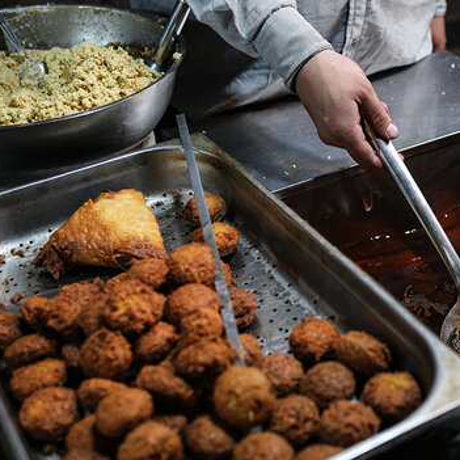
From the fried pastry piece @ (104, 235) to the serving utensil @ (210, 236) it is 3.9 inches.
